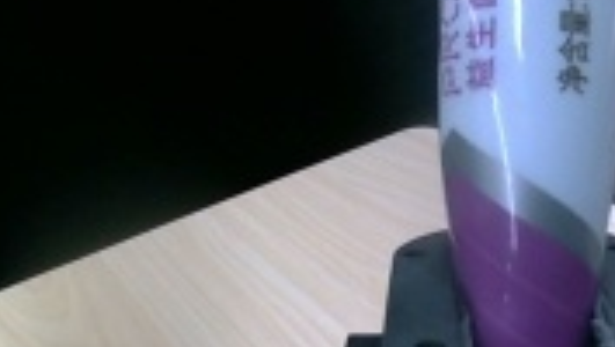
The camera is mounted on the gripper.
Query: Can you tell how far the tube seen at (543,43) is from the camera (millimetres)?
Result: Approximately 75 millimetres.
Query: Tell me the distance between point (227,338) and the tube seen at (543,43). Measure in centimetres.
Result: Somewhere around 42.4 centimetres.
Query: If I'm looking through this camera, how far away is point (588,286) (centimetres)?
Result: 8.0 centimetres, roughly.
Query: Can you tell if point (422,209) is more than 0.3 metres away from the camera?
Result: Yes.
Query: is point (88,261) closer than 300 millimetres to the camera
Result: No.
